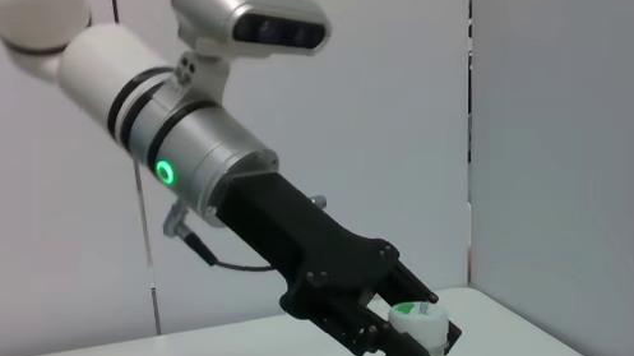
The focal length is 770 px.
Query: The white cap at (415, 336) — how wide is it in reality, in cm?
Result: 3.3 centimetres wide.
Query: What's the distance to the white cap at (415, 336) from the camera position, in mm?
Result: The camera is 440 millimetres from the white cap at (415, 336).
